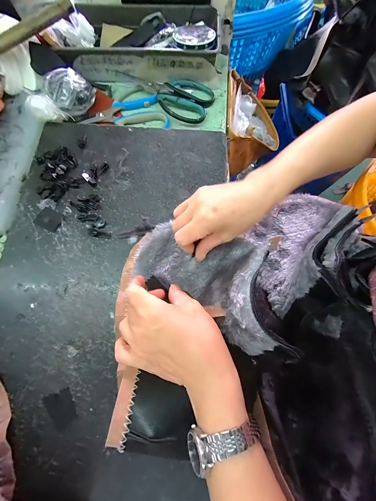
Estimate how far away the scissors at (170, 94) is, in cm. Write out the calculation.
Opposite edges: (115, 71), (213, 91)
Real size parallel to the image plane ≈ 18.7 cm
Size in pixels = √((213 - 115)² + (91 - 71)²) = 100 px
Focal length ≈ 220 px
Depth = focal length · real size / size in pixels = 220 · 18.7 / 100 = 41.1 cm
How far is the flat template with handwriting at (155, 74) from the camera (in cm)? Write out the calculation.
Opposite edges: (73, 64), (218, 74)
Real size parallel to the image plane ≈ 27.5 cm
Size in pixels = √((218 - 73)² + (74 - 64)²) = 145 px
Depth = focal length · real size / size in pixels = 220 · 27.5 / 145 = 41.7 cm
